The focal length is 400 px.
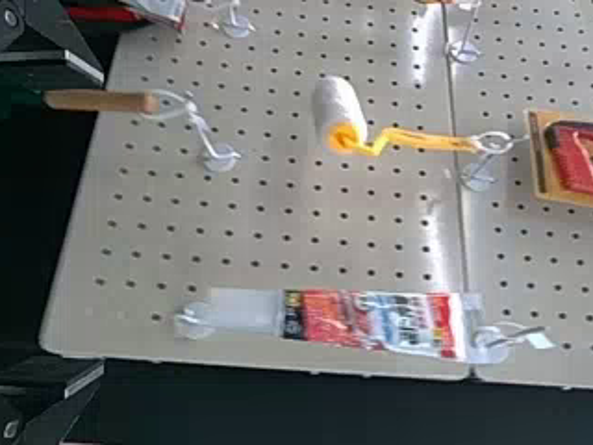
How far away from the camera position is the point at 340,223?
16.49 inches

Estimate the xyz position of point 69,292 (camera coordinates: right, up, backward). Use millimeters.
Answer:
(-213, -65, -372)

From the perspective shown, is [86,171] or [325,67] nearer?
[86,171]

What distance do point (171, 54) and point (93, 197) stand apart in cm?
19.2

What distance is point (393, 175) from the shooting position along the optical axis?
17.44 inches

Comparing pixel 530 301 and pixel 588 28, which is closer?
pixel 530 301

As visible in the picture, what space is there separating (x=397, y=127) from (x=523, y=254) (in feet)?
0.636

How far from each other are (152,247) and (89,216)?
2.84 inches

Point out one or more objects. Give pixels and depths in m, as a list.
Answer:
- roller (340, 104): 0.338 m

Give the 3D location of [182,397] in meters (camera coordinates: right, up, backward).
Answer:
(-0.113, -0.173, -0.395)

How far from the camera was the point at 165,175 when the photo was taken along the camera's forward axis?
16.43 inches

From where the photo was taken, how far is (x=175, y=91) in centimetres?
45.1

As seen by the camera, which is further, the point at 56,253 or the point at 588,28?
the point at 588,28

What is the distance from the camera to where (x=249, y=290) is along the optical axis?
388 mm

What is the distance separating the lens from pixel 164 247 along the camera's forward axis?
39.4 cm

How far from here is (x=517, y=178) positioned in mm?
456

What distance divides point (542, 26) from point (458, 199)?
295mm

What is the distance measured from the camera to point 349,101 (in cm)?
34.5
